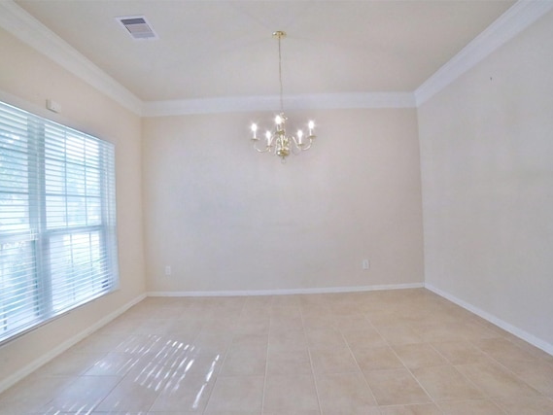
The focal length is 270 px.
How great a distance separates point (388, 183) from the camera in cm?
378

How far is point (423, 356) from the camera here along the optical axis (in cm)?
214

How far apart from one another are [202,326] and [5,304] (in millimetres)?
1569

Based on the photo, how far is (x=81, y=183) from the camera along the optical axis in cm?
271

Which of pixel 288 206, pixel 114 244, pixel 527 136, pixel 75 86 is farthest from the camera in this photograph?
pixel 288 206

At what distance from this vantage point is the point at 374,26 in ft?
7.60

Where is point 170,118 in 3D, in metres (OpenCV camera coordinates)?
(-1.50, -1.27, 3.82)

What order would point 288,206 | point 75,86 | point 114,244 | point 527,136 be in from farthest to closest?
point 288,206
point 114,244
point 75,86
point 527,136

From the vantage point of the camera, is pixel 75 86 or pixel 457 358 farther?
pixel 75 86

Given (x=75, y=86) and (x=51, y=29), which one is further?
(x=75, y=86)

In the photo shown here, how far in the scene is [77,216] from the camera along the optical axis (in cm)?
265

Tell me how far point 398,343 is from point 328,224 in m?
1.75

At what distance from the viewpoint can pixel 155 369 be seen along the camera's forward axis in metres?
2.09

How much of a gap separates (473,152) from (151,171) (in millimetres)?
3995

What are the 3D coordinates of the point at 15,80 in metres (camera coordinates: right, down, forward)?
(-2.01, -0.98, 2.08)

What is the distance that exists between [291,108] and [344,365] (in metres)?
3.13

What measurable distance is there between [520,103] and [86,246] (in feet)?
13.9

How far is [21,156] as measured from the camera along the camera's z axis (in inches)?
82.7

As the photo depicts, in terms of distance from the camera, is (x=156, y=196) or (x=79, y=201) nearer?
(x=79, y=201)

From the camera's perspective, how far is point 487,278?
8.86 ft

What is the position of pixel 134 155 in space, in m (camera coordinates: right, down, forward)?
(-1.93, -0.72, 3.68)

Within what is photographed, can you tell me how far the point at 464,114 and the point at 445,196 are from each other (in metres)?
0.97

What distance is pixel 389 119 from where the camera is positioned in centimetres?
381
